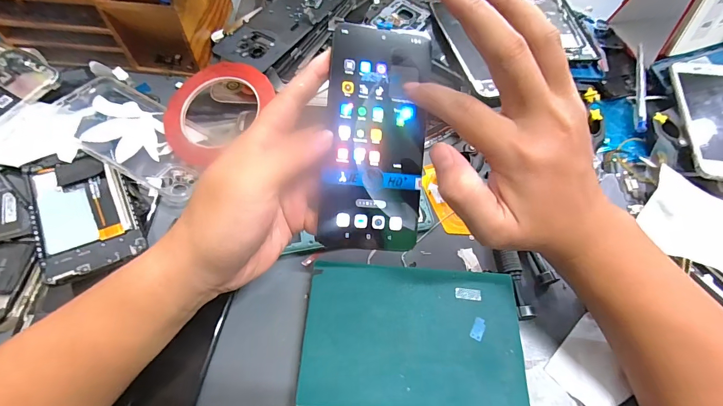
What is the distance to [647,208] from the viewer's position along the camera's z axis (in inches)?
13.44

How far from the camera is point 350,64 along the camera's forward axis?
256mm

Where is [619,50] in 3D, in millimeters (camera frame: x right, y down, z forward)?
(330, -195, 455)

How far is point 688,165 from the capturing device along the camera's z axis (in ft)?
1.168

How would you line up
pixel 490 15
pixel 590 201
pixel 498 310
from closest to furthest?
pixel 490 15
pixel 590 201
pixel 498 310

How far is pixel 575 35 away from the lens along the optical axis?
0.435 meters

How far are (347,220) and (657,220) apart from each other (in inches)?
11.88

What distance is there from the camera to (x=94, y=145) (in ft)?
1.100

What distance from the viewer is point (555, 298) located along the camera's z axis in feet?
1.000

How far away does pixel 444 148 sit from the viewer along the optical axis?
217mm

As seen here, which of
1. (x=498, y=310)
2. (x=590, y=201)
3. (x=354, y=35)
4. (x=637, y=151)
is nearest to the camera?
(x=590, y=201)

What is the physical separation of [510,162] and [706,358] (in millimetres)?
169

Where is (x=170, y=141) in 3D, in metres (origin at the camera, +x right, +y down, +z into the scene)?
(-0.187, -0.061, 0.349)

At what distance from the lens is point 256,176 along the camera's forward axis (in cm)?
21.9

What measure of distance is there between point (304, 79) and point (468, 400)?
25.3cm

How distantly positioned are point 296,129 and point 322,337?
156 mm

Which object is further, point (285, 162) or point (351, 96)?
point (351, 96)

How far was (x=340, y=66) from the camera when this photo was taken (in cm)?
25.5

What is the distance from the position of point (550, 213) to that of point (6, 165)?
1.452ft

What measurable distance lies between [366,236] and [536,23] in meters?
0.169

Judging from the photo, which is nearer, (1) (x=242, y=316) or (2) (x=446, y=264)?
(1) (x=242, y=316)

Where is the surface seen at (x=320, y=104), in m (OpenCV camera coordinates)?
(-0.029, -0.070, 0.253)
